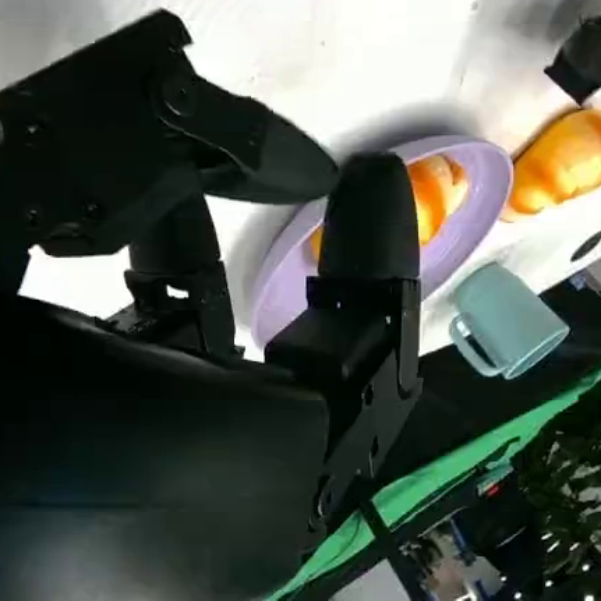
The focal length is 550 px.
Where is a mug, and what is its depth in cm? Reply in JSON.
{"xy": [508, 322], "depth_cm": 51.0}
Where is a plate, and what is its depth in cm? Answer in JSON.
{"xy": [466, 230], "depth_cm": 40.2}
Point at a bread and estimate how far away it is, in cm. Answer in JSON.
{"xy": [431, 197], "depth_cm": 28.2}
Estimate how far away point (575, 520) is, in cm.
400.2
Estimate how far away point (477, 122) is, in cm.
33.0
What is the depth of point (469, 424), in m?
0.956
